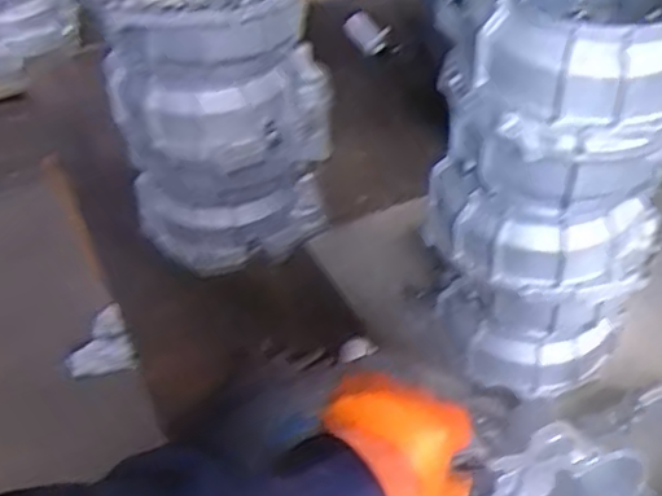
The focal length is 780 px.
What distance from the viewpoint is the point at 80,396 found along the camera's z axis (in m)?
1.94

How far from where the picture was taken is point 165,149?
1.41m

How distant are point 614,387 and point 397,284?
0.46 m

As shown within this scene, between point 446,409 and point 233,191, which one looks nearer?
point 446,409

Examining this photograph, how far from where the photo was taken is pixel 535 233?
104.3 centimetres

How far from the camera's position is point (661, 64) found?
34.09 inches

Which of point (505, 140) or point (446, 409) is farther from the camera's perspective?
point (505, 140)

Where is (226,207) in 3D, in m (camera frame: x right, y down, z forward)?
(-0.183, -0.067, 1.514)

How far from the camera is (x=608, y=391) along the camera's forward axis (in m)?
1.24

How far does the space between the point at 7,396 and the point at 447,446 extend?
65.06 inches

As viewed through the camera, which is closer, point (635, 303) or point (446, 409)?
point (446, 409)

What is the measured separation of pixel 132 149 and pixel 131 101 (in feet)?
0.34

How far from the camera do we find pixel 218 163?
1376mm

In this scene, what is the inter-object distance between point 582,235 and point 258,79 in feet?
1.92

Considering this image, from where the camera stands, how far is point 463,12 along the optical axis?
1064 mm

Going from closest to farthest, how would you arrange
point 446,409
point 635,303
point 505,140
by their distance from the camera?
point 446,409, point 505,140, point 635,303

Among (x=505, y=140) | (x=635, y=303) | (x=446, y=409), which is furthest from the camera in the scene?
(x=635, y=303)

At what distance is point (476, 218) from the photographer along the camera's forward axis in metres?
1.08

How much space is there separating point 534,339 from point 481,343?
10.4 centimetres

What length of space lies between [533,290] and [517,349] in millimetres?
187

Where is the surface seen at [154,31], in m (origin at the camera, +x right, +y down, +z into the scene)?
(-0.242, -0.303, 1.238)

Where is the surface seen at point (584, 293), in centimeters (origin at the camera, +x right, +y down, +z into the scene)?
(36.4, 6.3, 108.2)

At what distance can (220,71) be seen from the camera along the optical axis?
128.0 cm
